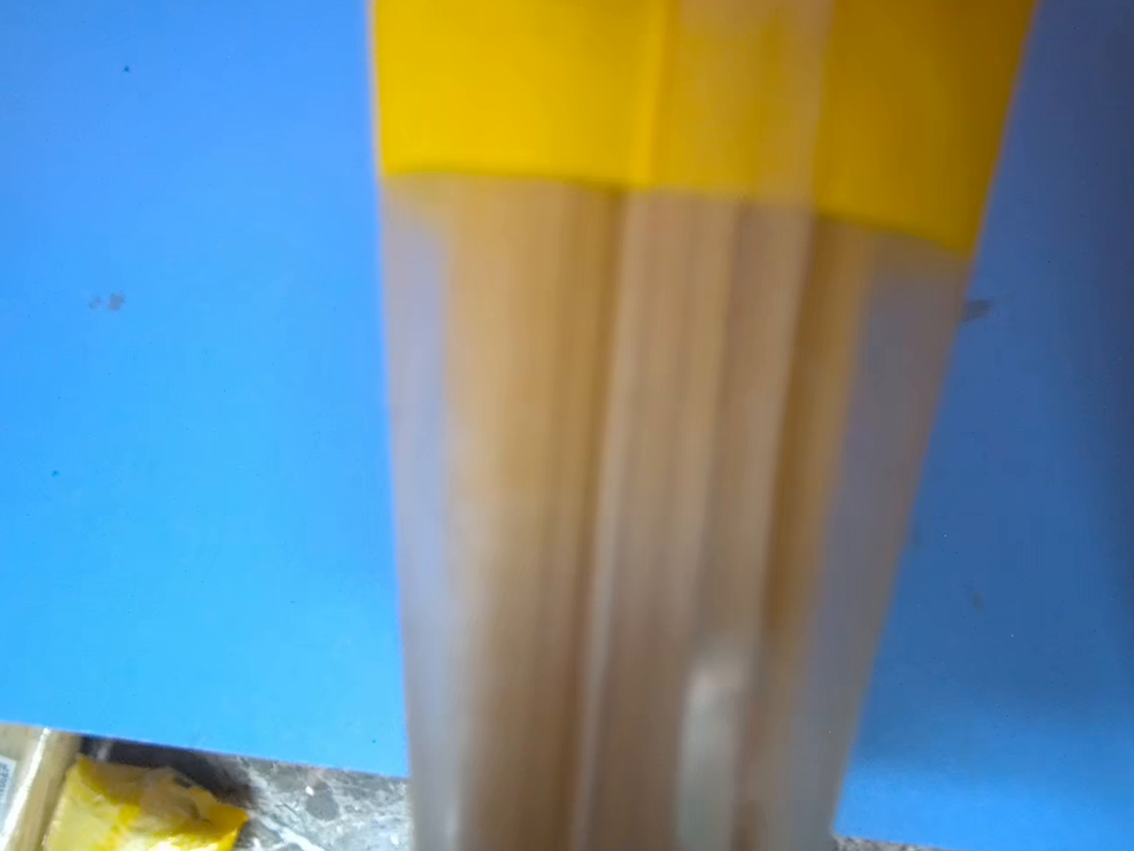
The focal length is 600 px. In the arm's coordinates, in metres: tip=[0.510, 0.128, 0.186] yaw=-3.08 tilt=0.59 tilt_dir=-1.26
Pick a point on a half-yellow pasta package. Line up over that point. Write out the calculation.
Half-yellow pasta package: pixel (140, 838)
Where the gripper would land: (604, 755)
Error right in the picture ~ -0.221 m
Error up in the picture ~ -0.085 m
Picture right, in the arm's axes = (cos(yaw), sin(yaw)) = (cos(-3.08), sin(-3.08)) = (-0.998, -0.062)
Picture up, in the arm's axes = (-sin(yaw), cos(yaw)) = (0.062, -0.998)
Move = error right * picture right + error up * picture up = -0.221 * (-0.998, -0.062) + (-0.085) * (0.062, -0.998) = (0.215, 0.099) m
New position = tip + move = (0.510, 0.128) + (0.215, 0.099) = (0.725, 0.227) m
Distance to move = sqrt(0.215**2 + 0.099**2) = 0.237 m
Lined up before the move (within 0.02 m)? 0.237 >= 0.02, so no
